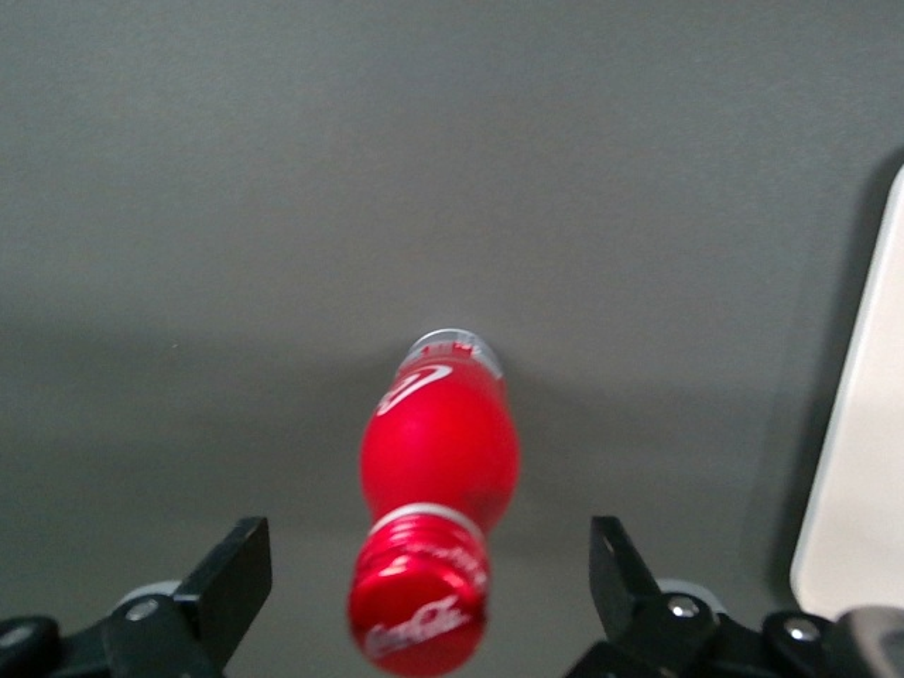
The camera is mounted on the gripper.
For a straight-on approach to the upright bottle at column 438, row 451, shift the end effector 4 millimetres to the right and 22 millimetres up.
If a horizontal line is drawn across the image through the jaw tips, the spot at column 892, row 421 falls above it.
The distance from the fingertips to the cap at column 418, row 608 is 42 millimetres.
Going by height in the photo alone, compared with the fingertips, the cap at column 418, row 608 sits lower.
